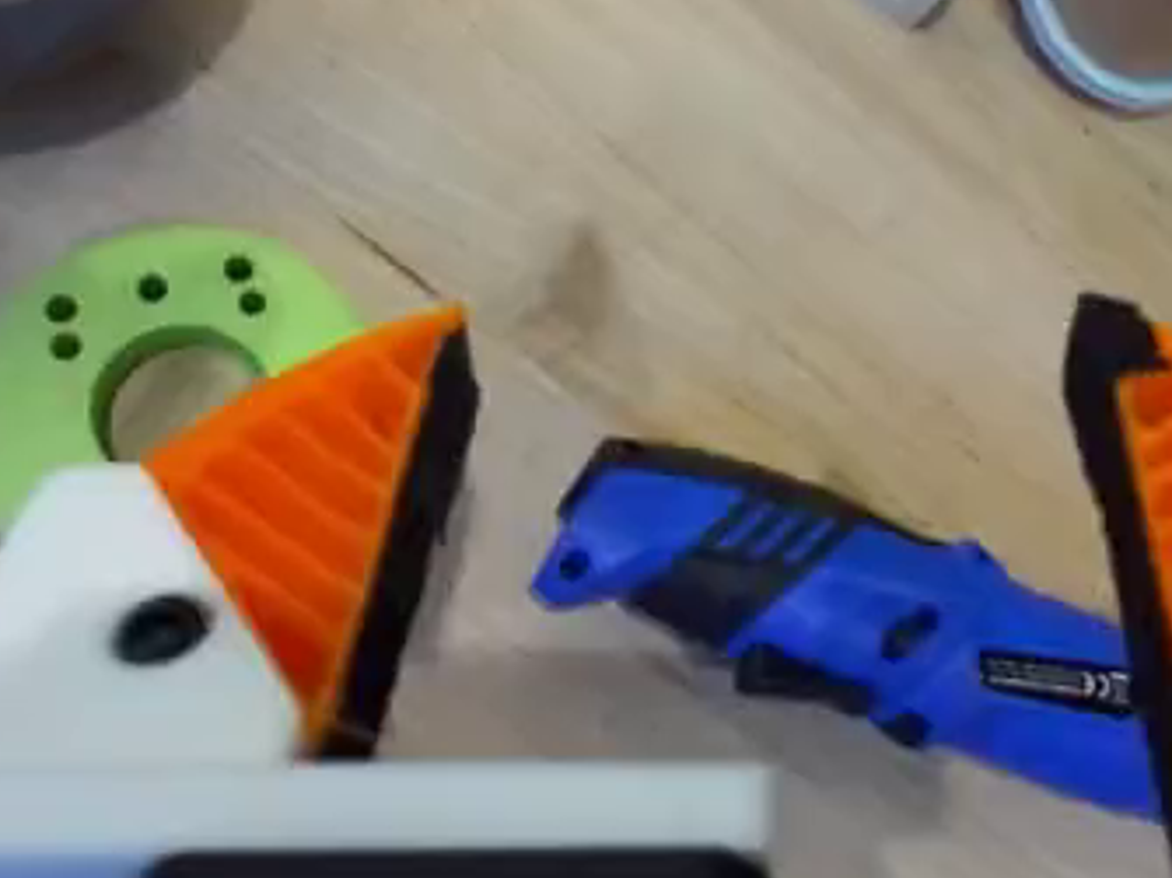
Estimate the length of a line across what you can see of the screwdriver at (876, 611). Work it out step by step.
True size ≈ 4.8 cm
Endpoints: (841, 713), (906, 528)
Apparent size = √((906 − 841)² + (713 − 528)²) = 196 px
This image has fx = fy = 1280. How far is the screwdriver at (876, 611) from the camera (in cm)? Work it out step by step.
Depth = focal length × true size / apparent size = 1280 × 4.8 / 196 = 31.3 cm
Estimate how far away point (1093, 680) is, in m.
0.322
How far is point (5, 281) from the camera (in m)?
0.300
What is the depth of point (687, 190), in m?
0.368
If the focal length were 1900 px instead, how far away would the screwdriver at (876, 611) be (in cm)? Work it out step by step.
Depth = focal length × true size / apparent size = 1900 × 4.8 / 196 = 46.5 cm
